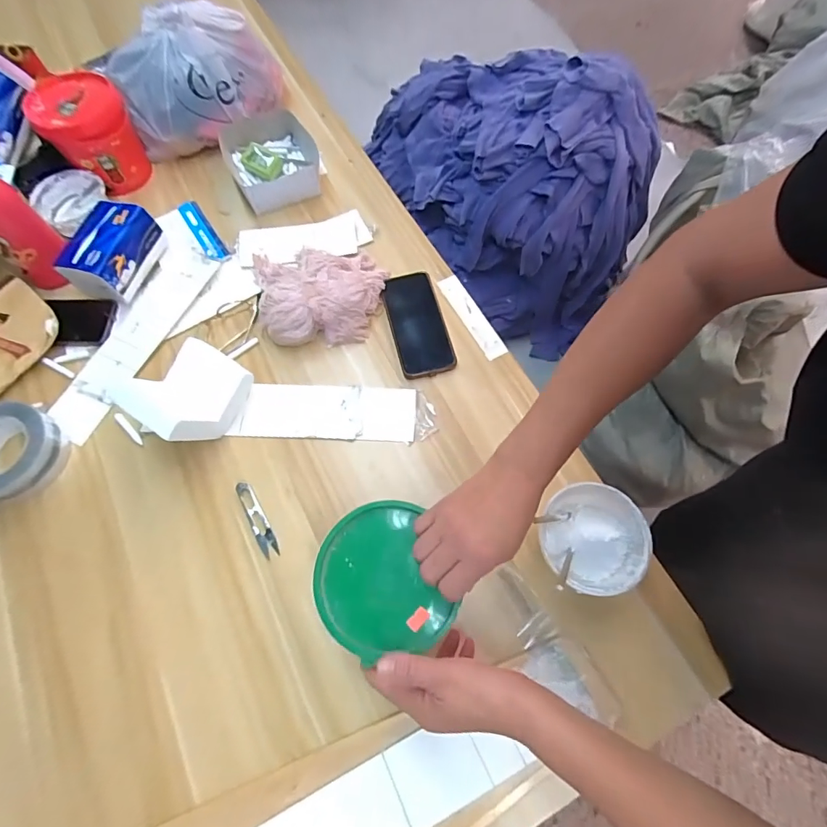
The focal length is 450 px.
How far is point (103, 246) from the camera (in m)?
0.638
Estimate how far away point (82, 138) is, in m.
0.683
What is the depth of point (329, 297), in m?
0.624
